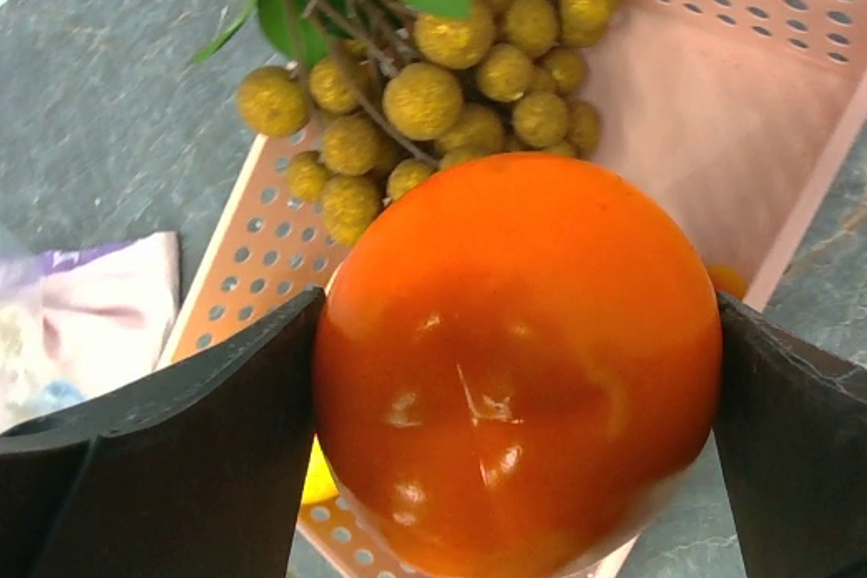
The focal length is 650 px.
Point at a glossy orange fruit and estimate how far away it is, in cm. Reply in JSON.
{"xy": [520, 341], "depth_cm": 10.0}
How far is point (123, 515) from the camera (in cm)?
7.0
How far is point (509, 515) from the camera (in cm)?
10.0
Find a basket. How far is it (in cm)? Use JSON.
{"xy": [734, 83], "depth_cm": 27.0}
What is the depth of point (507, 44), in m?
0.250
